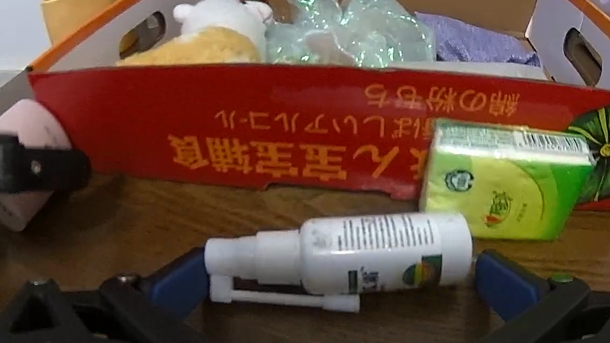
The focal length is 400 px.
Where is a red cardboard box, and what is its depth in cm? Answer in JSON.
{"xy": [292, 139], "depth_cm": 16.7}
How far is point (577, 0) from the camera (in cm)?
24.2
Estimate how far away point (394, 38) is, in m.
0.24
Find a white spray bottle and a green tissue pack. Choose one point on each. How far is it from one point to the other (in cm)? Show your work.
White spray bottle: pixel (340, 259), depth ≈ 13.1 cm
Green tissue pack: pixel (505, 181), depth ≈ 14.0 cm
Offset across the image ≈ 6.6 cm
Depth offset = 14.0 − 13.1 = 0.9 cm
Straight-line distance = √(offset across the image² + depth offset²) = √(6.6² + 0.9²) = 6.7 cm
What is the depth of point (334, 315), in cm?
14.0
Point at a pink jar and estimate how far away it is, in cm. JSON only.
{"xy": [42, 125], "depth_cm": 16.2}
